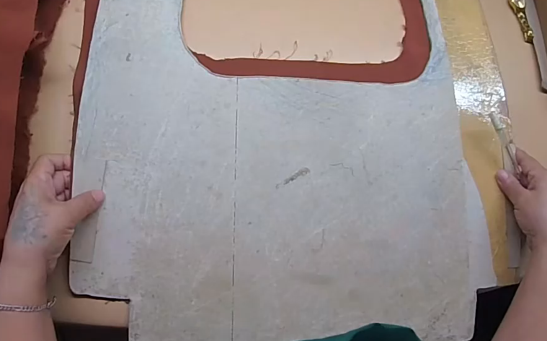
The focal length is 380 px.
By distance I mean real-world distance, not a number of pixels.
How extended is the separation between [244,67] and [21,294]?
291 millimetres

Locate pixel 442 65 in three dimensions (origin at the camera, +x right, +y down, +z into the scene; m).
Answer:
(0.195, -0.117, 0.395)

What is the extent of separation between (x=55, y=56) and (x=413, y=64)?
15.61 inches

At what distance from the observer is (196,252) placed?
0.33 metres

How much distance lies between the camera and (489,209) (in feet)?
1.19

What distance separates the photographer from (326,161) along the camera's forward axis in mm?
365

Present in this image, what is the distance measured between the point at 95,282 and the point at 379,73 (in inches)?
13.87

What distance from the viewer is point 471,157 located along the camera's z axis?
37.3 cm

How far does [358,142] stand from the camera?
1.212ft

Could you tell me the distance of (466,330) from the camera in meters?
0.34

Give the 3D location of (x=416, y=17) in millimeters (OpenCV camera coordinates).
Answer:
(174, -179, 407)

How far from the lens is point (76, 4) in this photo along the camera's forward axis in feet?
1.20

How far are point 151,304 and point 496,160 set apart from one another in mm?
383

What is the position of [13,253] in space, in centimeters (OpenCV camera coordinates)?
(-19.6, 6.6, 23.7)

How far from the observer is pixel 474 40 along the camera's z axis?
1.320 feet

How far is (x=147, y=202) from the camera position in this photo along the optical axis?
0.33 meters

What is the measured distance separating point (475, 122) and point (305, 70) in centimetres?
20.0

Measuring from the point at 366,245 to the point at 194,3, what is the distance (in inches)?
12.03
